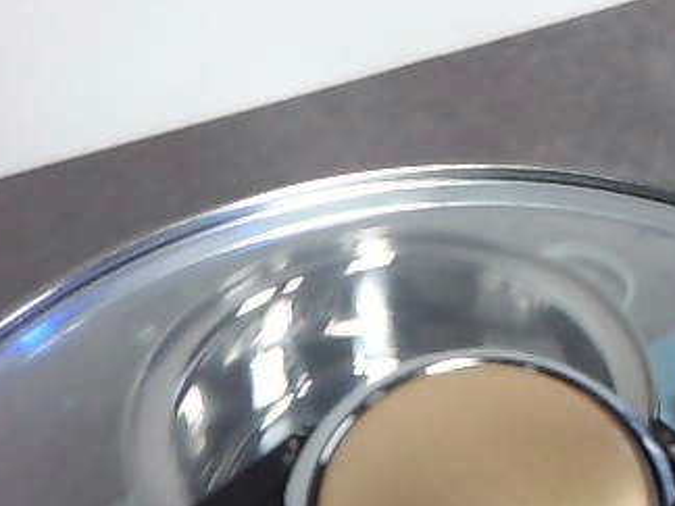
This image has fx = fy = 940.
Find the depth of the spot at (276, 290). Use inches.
7.8
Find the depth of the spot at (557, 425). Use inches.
3.8
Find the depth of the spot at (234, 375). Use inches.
7.7
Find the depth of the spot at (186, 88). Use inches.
34.2
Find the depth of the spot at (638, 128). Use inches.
32.3
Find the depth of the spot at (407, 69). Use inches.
36.9
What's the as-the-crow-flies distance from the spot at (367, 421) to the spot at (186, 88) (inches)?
31.4
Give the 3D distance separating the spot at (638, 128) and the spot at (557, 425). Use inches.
30.5
